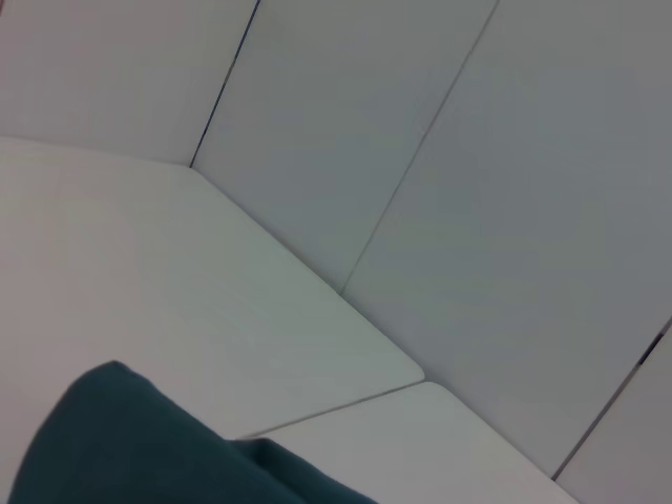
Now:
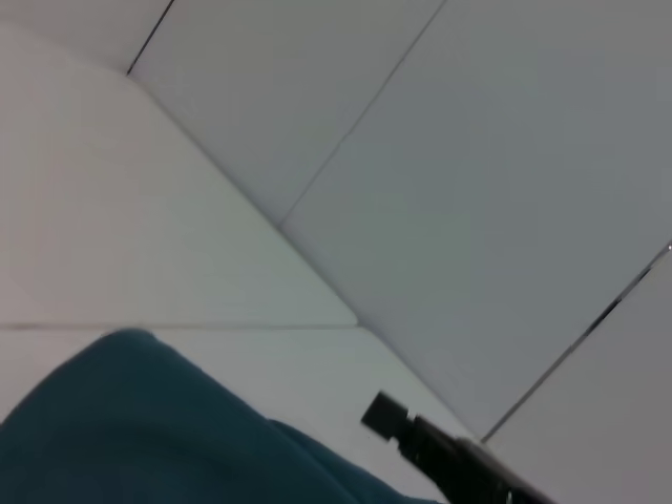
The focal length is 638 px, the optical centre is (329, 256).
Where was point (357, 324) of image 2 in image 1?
[424, 379]
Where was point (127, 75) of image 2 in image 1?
[190, 167]
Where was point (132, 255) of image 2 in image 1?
[221, 367]
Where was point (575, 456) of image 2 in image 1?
[640, 483]
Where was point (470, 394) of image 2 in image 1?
[536, 432]
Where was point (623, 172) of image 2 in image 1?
[649, 218]
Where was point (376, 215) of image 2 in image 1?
[427, 274]
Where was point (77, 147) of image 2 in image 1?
[162, 267]
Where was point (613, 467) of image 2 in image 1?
out of view
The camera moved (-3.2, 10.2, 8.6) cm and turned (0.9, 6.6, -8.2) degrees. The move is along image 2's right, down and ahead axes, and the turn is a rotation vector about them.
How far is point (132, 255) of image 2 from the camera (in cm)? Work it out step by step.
In image 1: (221, 367)
Lens distortion: small
Corrected for the turn = (221, 367) rotated by (-0.9, -6.6, 8.2) degrees = (127, 358)
Parallax in y = 358 - 255 = 103 px
Pixels from centre = 358 - 256 = 102 px
Depth = (focal length * move down - pixels from centre * move ahead) / parallax = (638 * 10.2 - 102 * 8.6) / 103 = (6507.6 - 877.2) / 103 = 5630.4 / 103 = 54.7 cm
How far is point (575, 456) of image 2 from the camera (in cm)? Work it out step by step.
In image 1: (640, 483)
Lens distortion: small
Corrected for the turn = (640, 483) rotated by (-0.9, -6.6, 8.2) degrees = (521, 519)
Parallax in y = 519 - 456 = 63 px
Pixels from centre = 519 - 256 = 263 px
Depth = (focal length * move down - pixels from centre * move ahead) / parallax = (638 * 10.2 - 263 * 8.6) / 63 = (6507.6 - 2261.8) / 63 = 4245.8 / 63 = 67.4 cm
